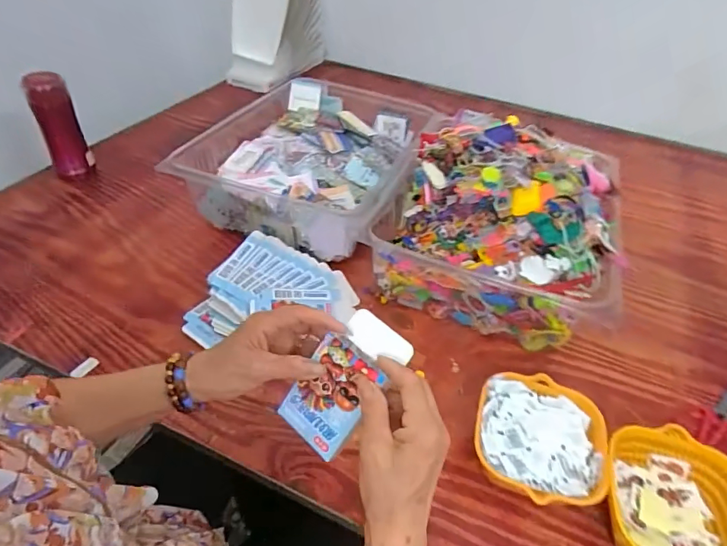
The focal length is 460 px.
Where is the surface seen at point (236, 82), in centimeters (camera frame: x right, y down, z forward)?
(-37.0, -55.5, 133.5)

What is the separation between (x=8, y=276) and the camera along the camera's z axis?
694 millimetres

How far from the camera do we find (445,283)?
0.653 meters

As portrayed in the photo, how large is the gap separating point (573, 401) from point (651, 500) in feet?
0.404

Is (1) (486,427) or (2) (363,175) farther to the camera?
(2) (363,175)

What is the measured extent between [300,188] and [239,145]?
19.5 cm

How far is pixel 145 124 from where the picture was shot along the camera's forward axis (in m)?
1.095

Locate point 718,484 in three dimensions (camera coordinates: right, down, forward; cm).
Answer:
(37.7, 22.5, 48.8)

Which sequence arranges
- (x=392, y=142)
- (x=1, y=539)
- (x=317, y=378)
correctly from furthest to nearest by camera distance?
1. (x=392, y=142)
2. (x=317, y=378)
3. (x=1, y=539)

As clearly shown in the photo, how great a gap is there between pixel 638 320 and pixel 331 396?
58.5cm

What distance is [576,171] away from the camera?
0.717 m

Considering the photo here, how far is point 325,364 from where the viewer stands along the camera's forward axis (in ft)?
1.325

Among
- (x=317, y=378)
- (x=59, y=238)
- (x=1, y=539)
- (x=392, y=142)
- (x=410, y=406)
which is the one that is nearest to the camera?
(x=1, y=539)

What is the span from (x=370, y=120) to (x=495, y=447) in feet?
2.528

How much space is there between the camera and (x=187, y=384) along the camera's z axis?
402 mm

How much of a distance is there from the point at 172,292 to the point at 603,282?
2.015 ft

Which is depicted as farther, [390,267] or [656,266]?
[656,266]

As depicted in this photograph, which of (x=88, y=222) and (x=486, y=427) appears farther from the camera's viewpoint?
(x=88, y=222)

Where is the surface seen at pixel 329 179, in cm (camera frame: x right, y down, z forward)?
(-6.1, -17.1, 84.0)

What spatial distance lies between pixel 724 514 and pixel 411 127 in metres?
0.807

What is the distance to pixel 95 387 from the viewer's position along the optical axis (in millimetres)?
407

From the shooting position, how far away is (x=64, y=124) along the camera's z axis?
2.705ft

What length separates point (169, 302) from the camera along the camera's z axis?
682mm
